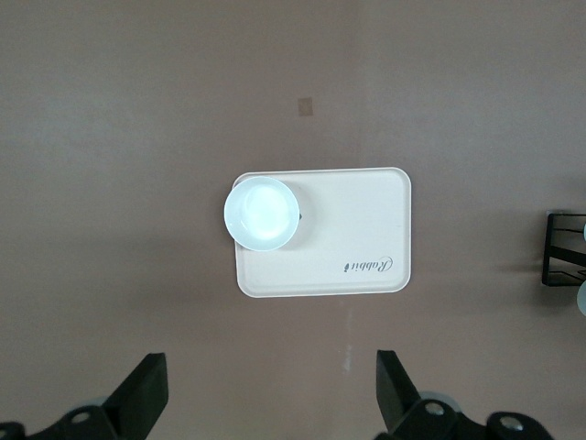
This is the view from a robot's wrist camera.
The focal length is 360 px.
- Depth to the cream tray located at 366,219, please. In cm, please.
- about 61.8 cm
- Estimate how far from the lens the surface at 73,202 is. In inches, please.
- about 24.1 in
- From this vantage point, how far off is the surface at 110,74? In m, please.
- about 0.584 m
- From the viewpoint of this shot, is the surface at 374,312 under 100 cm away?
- yes
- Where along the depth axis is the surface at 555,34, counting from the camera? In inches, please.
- about 22.8 in
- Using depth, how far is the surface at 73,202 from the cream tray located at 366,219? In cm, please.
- about 51.0 cm
